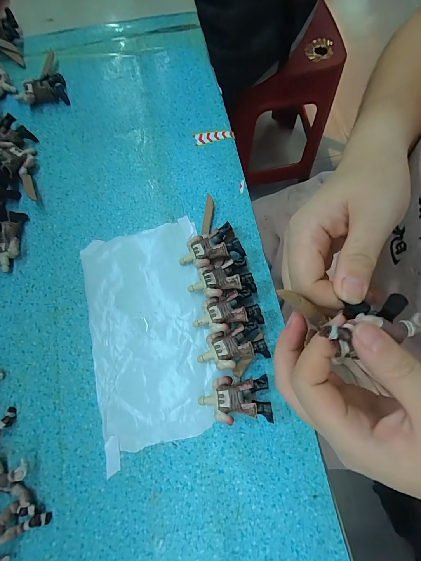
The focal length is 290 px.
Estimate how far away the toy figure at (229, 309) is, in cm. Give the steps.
Edge pixels: (193, 322), (261, 311)
Real size ≈ 6.3 cm
Size in pixels = √((261 - 193)² + (322 - 311)²) = 69 px
Distance from the camera = focal length × real size / size in pixels = 290 × 6.3 / 69 = 26.5 cm
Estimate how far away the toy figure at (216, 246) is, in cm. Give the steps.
Edge pixels: (181, 265), (237, 239)
Real size ≈ 6.0 cm
Size in pixels = √((237 - 181)² + (265 - 239)²) = 62 px
Distance from the camera = focal length × real size / size in pixels = 290 × 6.0 / 62 = 28.1 cm
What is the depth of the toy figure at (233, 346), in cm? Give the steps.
Edge pixels: (197, 358), (264, 339)
Real size ≈ 6.1 cm
Size in pixels = √((264 - 197)² + (358 - 339)²) = 70 px
Distance from the camera = focal length × real size / size in pixels = 290 × 6.1 / 70 = 25.3 cm
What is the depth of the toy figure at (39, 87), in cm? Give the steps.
Edge pixels: (15, 97), (68, 95)
Real size ≈ 6.3 cm
Size in pixels = √((68 - 15)² + (97 - 95)²) = 53 px
Distance from the camera = focal length × real size / size in pixels = 290 × 6.3 / 53 = 34.5 cm
